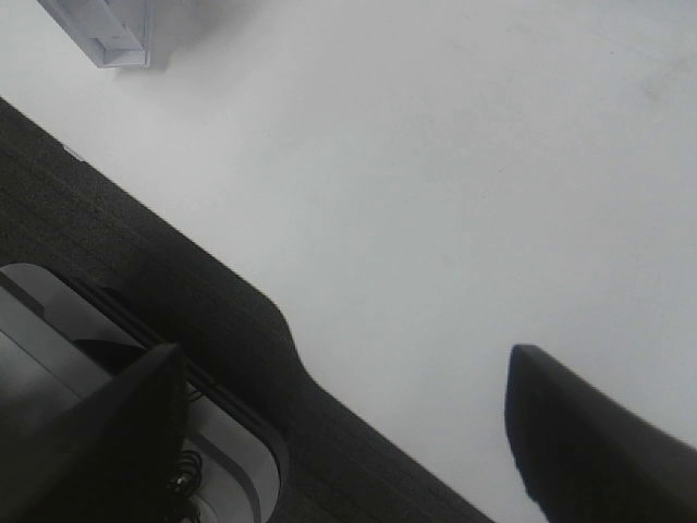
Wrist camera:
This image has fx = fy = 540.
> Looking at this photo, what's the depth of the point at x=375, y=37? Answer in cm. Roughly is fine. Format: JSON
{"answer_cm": 40}
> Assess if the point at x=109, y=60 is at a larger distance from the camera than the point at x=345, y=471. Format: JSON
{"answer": false}
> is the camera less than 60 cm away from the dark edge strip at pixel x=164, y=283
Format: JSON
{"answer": false}
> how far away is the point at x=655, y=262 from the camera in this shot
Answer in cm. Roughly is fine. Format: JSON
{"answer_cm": 36}
